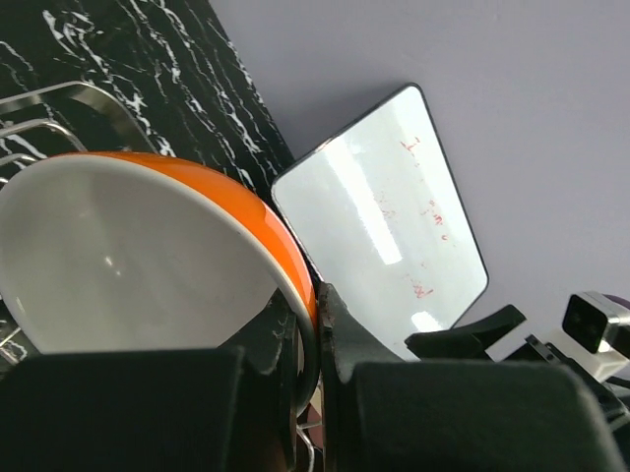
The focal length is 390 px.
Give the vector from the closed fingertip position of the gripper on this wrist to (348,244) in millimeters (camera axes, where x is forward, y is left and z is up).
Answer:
(401, -48, 12)

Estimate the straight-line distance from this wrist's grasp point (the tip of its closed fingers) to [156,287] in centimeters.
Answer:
6.8

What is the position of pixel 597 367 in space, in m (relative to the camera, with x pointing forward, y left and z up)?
(0.312, -0.231, -0.105)

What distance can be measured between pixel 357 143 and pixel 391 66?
13.9cm

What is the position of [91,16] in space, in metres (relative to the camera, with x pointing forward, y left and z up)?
(0.330, 0.196, 0.195)

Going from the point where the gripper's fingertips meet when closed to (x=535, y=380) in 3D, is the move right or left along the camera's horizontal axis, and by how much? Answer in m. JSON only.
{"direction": "right", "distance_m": 0.021}

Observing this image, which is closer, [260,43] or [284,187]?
[284,187]

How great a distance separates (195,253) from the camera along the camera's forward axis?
0.15m

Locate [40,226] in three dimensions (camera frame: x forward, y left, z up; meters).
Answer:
(0.131, 0.095, 0.004)

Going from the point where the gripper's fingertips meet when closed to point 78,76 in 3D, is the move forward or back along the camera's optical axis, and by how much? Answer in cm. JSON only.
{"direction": "forward", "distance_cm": 15.4}

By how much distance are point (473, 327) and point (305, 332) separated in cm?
32.5

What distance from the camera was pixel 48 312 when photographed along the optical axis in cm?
14.6

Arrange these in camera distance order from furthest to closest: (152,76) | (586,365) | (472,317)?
(472,317) > (152,76) > (586,365)

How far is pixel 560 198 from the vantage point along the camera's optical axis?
0.62m

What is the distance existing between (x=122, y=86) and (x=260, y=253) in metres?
0.32

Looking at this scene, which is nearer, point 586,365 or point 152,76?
point 586,365

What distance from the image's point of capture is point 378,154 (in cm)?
55.3

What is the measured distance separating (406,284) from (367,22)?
396 mm

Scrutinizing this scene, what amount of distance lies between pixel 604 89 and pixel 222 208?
2.065ft

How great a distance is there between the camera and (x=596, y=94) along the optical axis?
20.79 inches

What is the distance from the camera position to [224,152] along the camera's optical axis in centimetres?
45.2

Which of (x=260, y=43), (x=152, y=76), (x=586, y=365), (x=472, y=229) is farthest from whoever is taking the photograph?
(x=472, y=229)

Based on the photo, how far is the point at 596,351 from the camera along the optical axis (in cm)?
31.8

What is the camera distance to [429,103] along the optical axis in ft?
1.92

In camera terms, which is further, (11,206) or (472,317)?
(472,317)

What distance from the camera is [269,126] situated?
1.869 ft

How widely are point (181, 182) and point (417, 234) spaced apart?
1.809 ft
